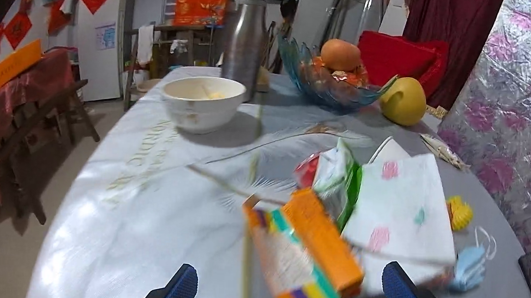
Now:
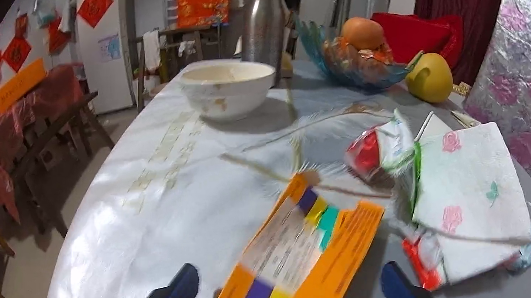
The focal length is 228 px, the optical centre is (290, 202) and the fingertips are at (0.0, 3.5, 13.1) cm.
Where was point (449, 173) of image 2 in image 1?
[383, 198]
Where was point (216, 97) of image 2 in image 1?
[189, 113]
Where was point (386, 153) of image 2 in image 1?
[320, 177]
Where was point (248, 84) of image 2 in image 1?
[219, 102]
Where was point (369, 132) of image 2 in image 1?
[315, 156]
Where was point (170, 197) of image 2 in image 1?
[142, 198]
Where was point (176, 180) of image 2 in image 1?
[148, 184]
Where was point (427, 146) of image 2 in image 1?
[367, 171]
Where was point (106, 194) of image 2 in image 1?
[88, 189]
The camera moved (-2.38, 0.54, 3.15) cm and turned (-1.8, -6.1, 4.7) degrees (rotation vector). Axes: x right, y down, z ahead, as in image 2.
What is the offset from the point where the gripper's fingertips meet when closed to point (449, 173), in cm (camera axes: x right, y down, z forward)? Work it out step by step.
Match in image 1: (383, 198)
Lens distortion: too large to triangulate
Depth by eye: about 14.1 cm
Right of the camera: about 12.1 cm
Down from the camera: about -2.1 cm
From the fingertips = (right, down, depth) - fingertips = (12.1, -2.1, 14.1) - (0.0, 3.5, 13.1) = (12.1, -5.6, 1.0) cm
If I closed now, would that point be between the fingertips? no
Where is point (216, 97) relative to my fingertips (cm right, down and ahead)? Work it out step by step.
Match in image 1: (189, 113)
Lens distortion: large, but it mostly cancels out here
Without the rotation = (189, 113) rotated by (1.8, 6.1, -4.7) degrees = (209, 116)
Disparity in y = 116 - 97 = 19 px
Pixels from centre = 116 - 202 = -86 px
Depth = (focal length * move down - pixels from centre * move ahead) / disparity = (228 * 0.54 - (-86) * 3.15) / 19 = (123.12 - (-270.9)) / 19 = 394.02 / 19 = 20.7 cm
Right of the camera: about -7.5 cm
Down from the camera: about -10.7 cm
From the fingertips = (right, down, depth) - fingertips = (-7.5, -10.7, 20.7) - (0.0, 3.5, 13.1) = (-7.5, -14.2, 7.6) cm
If I closed now, would that point be between the fingertips? no
